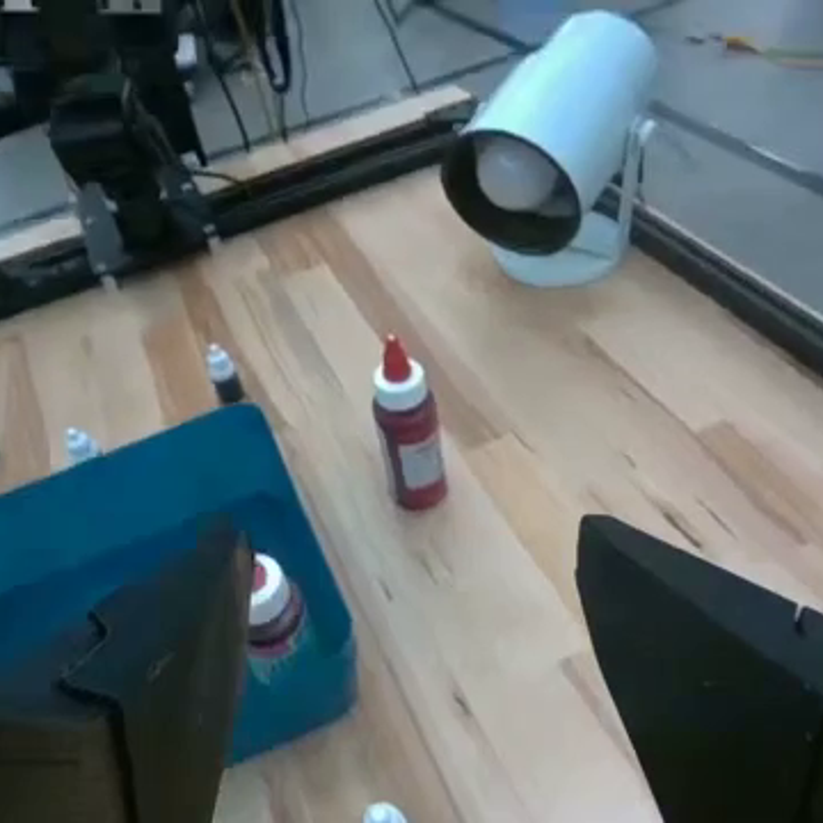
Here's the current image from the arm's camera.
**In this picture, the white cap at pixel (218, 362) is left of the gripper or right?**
Left

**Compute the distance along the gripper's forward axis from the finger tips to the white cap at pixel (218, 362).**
42.0 cm

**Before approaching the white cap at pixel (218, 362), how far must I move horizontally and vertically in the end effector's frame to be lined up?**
10.3 cm left, 9.6 cm down

